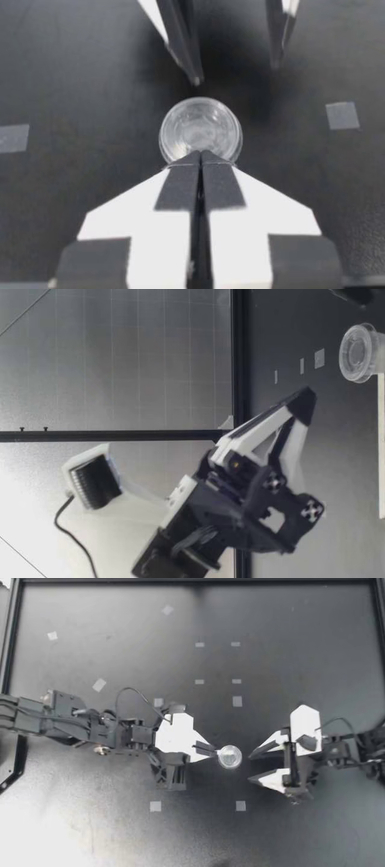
What depth would a depth sensor at the camera report for the surface at (x=92, y=20)? Answer in meters.
Answer:
0.280 m
From the camera, how far is the surface at (x=106, y=50)? Answer in meters.
Answer:
0.269 m
Measure the surface at (x=92, y=20) to the surface at (x=8, y=187), straight line. Answer in meters.
Answer:
0.131 m
